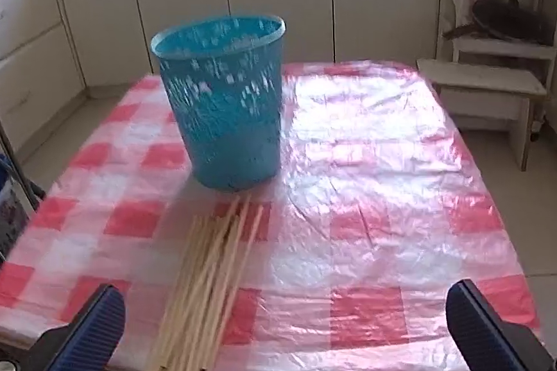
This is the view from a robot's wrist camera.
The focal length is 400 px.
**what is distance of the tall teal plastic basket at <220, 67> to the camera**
32.2 cm

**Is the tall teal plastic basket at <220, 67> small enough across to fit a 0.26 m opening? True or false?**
true

